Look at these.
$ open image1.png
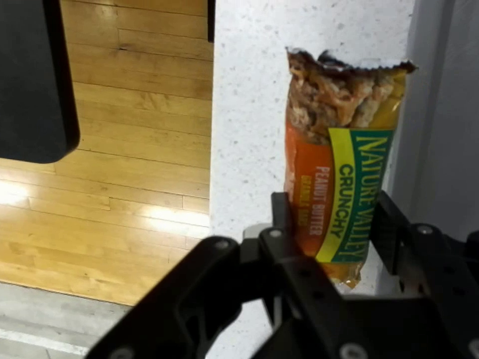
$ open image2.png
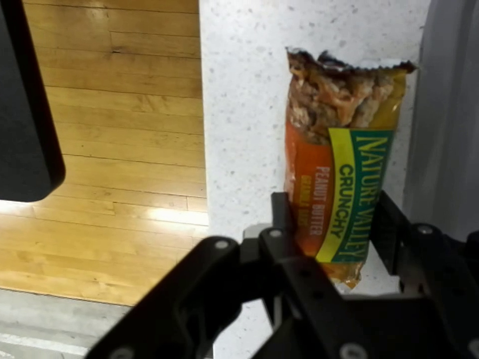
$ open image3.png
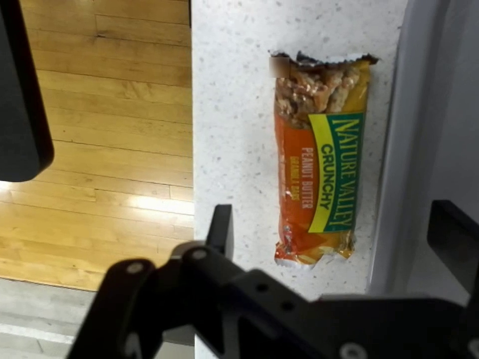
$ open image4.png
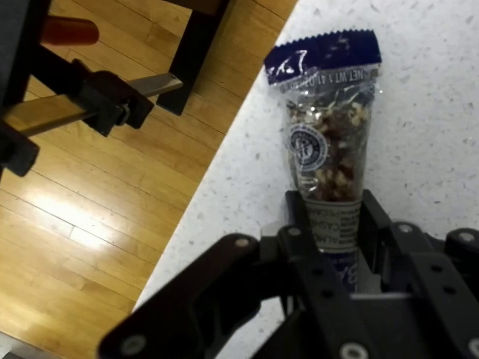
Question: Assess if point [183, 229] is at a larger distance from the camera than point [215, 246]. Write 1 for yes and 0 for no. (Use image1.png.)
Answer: 1

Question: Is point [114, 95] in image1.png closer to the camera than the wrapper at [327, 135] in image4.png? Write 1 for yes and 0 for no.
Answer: 0

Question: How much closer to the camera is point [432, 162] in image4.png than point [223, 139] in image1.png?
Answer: 6.0cm

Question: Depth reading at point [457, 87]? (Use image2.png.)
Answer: 15.1cm

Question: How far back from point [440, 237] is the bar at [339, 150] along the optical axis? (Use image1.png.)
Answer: 2.1cm

